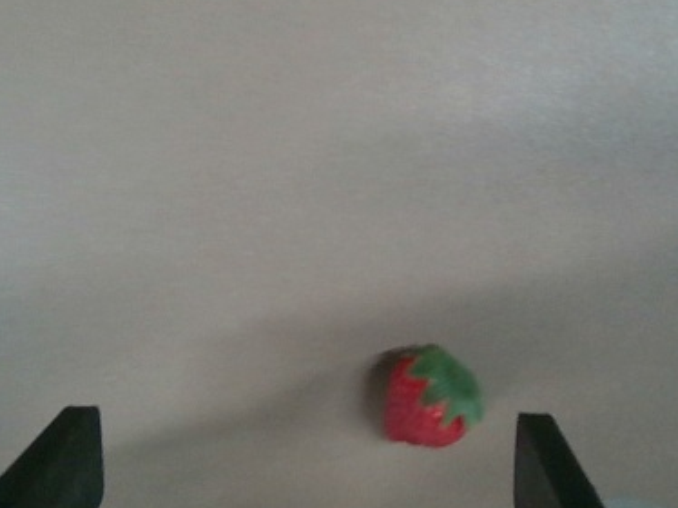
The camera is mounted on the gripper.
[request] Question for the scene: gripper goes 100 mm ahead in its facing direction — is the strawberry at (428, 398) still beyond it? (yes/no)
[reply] No
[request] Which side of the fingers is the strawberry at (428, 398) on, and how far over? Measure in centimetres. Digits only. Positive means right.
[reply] 3.3
